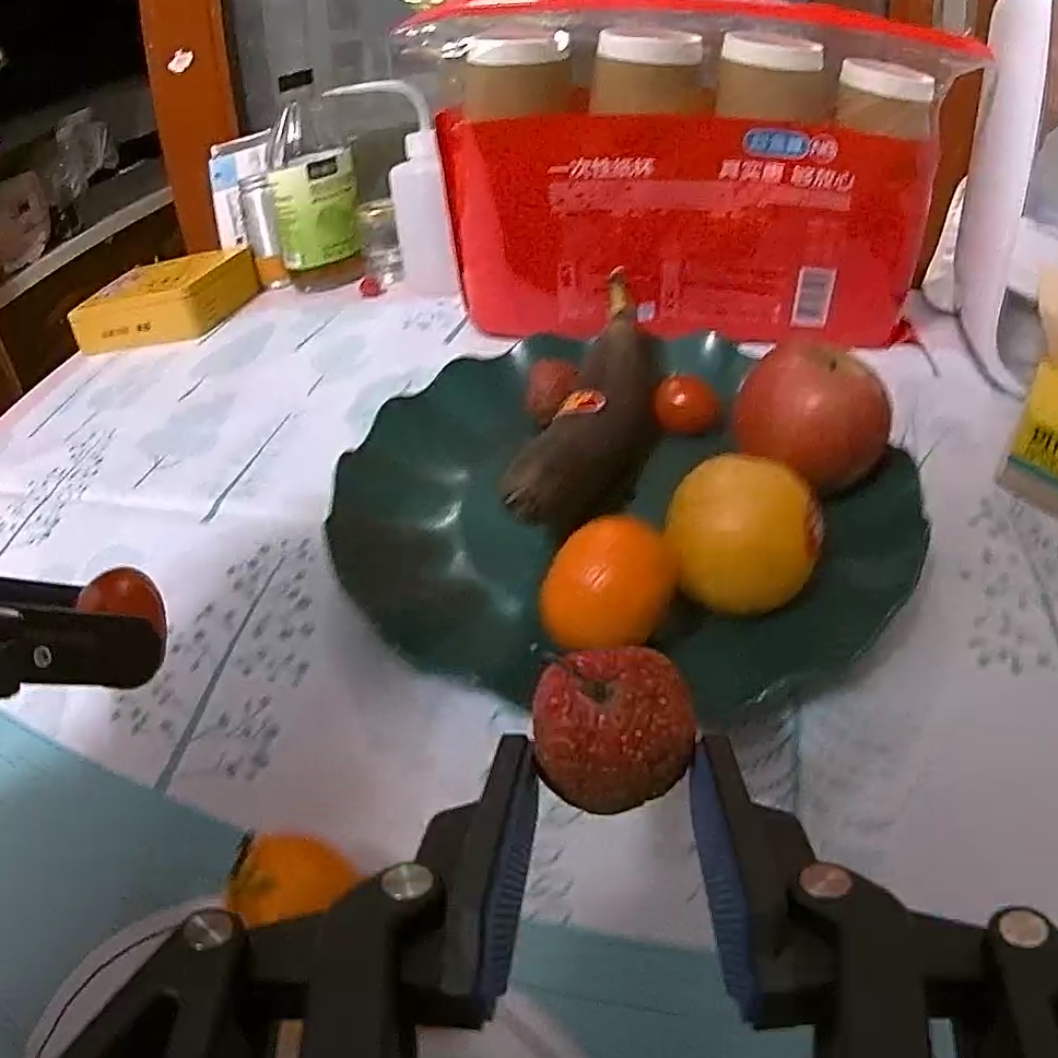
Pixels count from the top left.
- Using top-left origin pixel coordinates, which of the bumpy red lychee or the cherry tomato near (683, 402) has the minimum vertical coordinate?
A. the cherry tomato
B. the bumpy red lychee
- A
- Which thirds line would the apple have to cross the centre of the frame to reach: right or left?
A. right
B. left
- B
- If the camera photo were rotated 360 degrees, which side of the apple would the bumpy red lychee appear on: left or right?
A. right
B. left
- B
